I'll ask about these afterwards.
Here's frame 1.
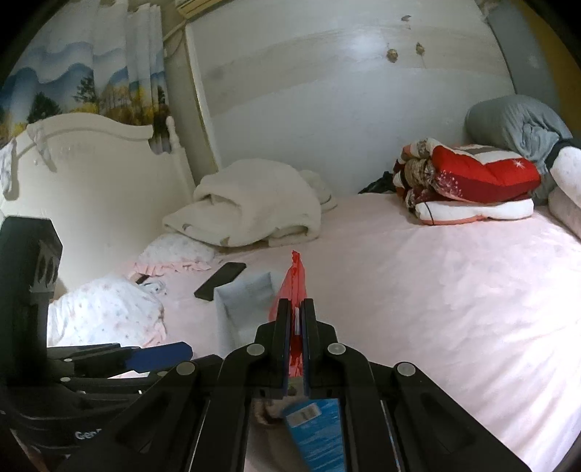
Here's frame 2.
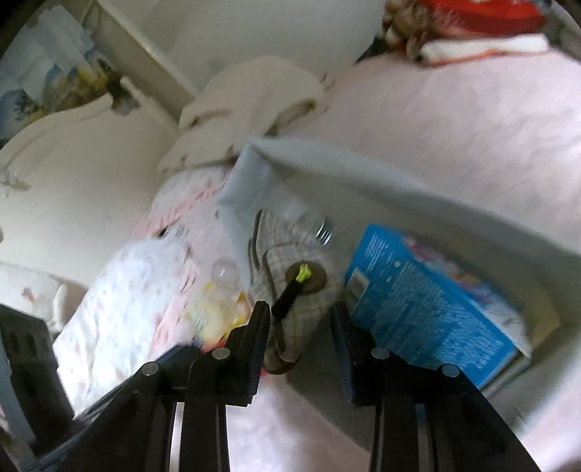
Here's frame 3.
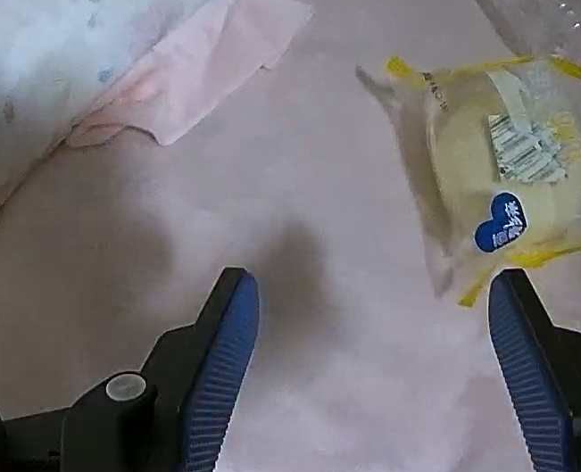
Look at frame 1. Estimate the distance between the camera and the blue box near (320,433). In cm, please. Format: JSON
{"estimate_cm": 13}

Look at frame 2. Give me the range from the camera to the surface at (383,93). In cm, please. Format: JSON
{"estimate_cm": 46}

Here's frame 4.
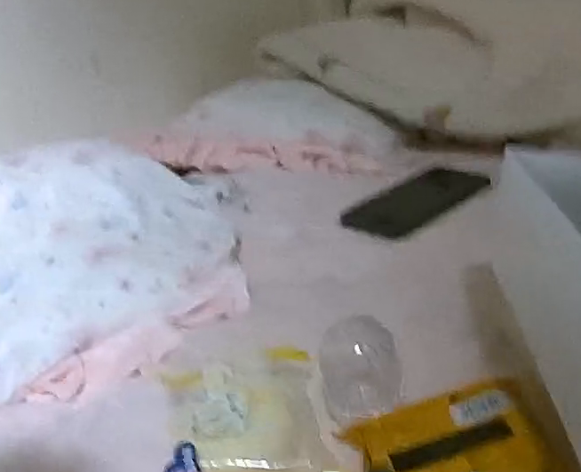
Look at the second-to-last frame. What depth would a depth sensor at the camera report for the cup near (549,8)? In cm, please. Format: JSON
{"estimate_cm": 27}

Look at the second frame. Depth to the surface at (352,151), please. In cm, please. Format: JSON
{"estimate_cm": 37}

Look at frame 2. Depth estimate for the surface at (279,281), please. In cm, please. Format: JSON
{"estimate_cm": 14}

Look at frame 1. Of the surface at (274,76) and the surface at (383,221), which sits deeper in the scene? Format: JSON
{"estimate": "surface at (274,76)"}

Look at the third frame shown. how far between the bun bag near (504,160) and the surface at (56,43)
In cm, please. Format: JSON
{"estimate_cm": 19}

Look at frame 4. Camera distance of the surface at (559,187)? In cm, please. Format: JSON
{"estimate_cm": 28}

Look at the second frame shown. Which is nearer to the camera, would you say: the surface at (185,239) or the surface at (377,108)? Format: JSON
{"estimate": "surface at (377,108)"}

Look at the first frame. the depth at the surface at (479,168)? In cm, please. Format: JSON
{"estimate_cm": 44}

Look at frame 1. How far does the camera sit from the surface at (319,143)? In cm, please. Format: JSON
{"estimate_cm": 109}

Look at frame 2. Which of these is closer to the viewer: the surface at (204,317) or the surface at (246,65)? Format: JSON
{"estimate": "surface at (204,317)"}

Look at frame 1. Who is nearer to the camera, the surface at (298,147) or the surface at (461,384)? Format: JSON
{"estimate": "surface at (461,384)"}

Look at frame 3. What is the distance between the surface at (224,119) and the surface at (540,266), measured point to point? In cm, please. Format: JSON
{"estimate_cm": 15}

